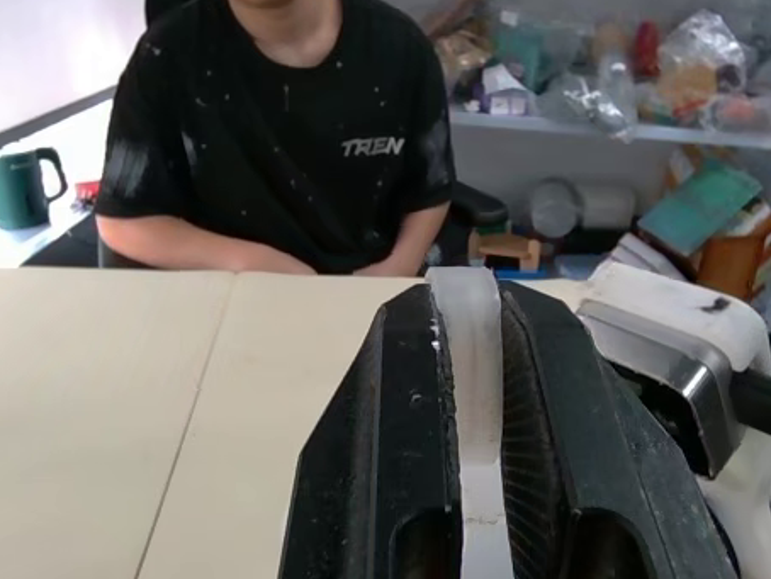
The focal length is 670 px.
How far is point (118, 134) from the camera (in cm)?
84.9
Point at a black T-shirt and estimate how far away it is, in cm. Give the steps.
Position in the image: (281, 119)
Edges: (124, 74), (451, 160)
Size in the image = √((451 − 124)² + (160 − 74)²) = 338 px
Real size ≈ 44.3 cm
Distance from the camera = focal length × real size / size in the image = 670 × 44.3 / 338 = 87.8 cm
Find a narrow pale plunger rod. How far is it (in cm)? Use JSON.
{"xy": [469, 408], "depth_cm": 9.3}
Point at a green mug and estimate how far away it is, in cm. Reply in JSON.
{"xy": [19, 189], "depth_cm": 137.8}
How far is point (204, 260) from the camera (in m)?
0.875
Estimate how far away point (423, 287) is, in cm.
9.6
